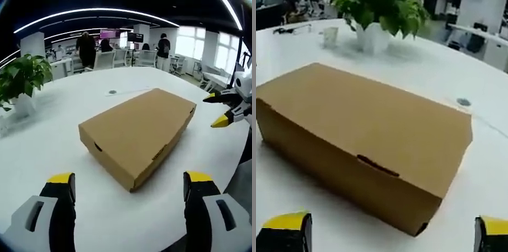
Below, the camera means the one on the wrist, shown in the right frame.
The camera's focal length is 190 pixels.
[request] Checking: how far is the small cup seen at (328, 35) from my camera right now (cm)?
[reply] 75 centimeters
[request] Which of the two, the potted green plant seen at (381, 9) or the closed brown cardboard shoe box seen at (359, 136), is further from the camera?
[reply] the potted green plant
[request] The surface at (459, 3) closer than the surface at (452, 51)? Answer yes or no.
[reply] no
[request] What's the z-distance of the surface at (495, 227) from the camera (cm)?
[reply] 8 centimeters
